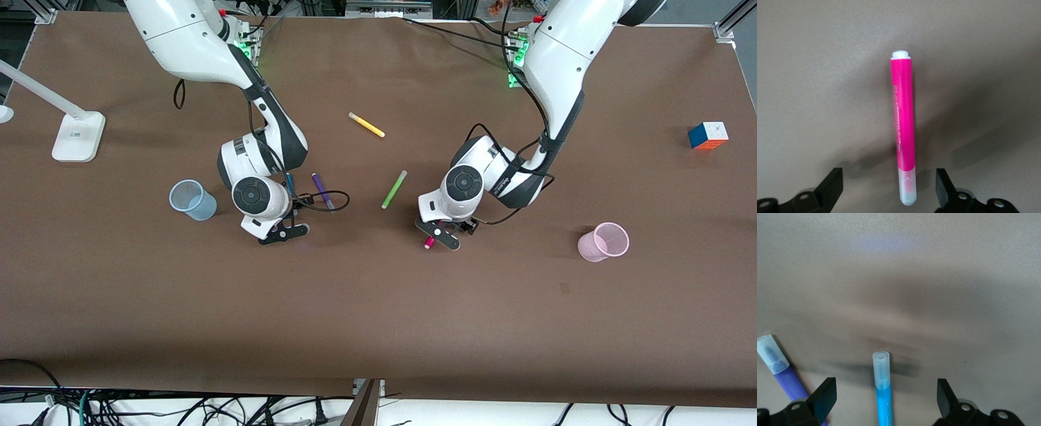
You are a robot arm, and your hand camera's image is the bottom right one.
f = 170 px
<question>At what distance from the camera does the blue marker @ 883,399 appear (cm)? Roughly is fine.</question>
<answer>Roughly 17 cm from the viewpoint.</answer>
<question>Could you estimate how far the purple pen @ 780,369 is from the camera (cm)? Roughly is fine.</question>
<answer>Depth: 16 cm.</answer>
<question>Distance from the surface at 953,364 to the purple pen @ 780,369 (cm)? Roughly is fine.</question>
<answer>roughly 17 cm</answer>
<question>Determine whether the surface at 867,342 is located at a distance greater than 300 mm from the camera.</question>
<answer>no</answer>
